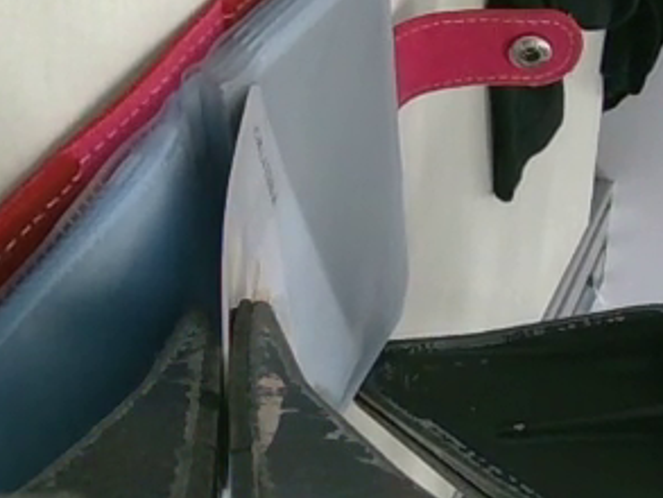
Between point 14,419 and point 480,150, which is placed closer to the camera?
point 14,419

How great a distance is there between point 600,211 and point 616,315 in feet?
1.40

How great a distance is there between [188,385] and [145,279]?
3.5 centimetres

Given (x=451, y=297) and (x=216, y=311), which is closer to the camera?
(x=216, y=311)

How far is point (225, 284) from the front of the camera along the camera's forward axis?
0.491 feet

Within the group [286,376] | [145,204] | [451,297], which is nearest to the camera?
[286,376]

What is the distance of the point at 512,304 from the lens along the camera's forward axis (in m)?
0.43

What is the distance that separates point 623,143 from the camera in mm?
660

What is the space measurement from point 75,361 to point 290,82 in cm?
6.4

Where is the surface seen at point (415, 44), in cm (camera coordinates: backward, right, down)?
(-23.7, 1.9, -5.0)

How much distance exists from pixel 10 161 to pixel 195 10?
1.85 inches

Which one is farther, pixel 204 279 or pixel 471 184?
pixel 471 184

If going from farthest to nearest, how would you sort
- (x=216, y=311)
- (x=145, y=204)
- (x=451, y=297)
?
(x=451, y=297) → (x=216, y=311) → (x=145, y=204)

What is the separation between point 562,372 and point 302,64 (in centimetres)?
10.7

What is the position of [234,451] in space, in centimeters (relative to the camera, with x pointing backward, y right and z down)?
(-9.1, -0.9, 1.9)

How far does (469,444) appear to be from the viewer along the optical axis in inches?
8.77

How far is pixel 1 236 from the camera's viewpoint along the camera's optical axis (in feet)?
0.37

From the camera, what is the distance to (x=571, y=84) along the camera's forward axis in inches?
18.28

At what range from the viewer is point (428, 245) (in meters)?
0.29

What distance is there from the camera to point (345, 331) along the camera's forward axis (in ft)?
0.68

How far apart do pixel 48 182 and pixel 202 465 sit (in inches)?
2.02

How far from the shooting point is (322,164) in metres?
0.18

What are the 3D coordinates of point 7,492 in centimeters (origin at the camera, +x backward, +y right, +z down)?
(-11.4, -3.8, 2.9)
